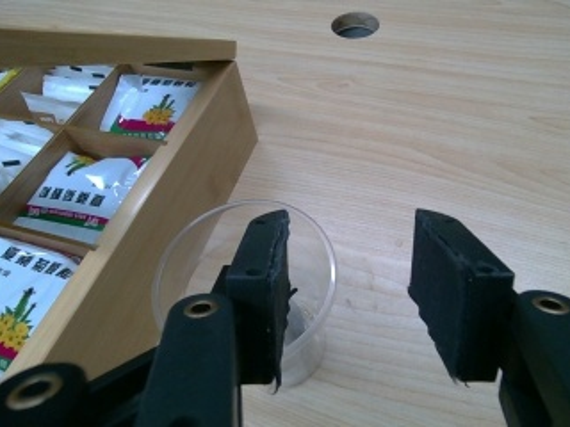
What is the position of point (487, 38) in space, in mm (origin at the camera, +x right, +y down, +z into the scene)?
(193, -168, 353)

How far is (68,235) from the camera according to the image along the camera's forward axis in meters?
0.21

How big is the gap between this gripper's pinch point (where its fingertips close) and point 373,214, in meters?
0.16

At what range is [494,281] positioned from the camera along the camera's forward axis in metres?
0.07

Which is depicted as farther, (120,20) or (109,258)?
(120,20)

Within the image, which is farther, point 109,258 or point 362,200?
point 362,200

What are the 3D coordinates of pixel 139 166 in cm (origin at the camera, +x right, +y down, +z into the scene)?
(-8.2, -2.7, 22.7)

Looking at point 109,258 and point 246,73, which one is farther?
point 246,73

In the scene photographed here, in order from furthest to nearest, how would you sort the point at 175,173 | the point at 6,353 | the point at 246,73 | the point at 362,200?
the point at 246,73
the point at 362,200
the point at 175,173
the point at 6,353

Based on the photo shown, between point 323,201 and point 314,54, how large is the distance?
0.17m

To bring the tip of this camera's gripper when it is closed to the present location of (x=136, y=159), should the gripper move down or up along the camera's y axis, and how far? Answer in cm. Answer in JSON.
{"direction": "up", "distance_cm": 4.0}

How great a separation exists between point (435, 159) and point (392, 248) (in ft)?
0.28

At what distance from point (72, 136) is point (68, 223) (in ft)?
0.21

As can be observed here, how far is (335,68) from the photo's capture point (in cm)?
35.8

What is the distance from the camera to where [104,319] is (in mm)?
190

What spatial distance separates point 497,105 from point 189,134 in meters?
0.25

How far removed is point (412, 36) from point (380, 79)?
71 mm

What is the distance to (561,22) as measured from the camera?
0.35m

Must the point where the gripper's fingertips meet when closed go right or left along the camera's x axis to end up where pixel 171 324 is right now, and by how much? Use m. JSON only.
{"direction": "left", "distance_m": 0.037}

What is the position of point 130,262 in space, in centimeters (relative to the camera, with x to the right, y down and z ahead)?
(-7.7, 2.5, 20.1)

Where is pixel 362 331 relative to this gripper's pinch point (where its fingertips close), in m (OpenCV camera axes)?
(0.027, 0.061, 0.113)

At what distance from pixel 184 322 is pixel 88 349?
14.4 centimetres

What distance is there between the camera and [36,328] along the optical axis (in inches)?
6.67

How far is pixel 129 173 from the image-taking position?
0.22 meters

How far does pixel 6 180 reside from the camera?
23.1 centimetres

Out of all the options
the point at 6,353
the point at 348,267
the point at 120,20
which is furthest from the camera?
the point at 120,20

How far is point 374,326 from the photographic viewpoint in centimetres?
22.4
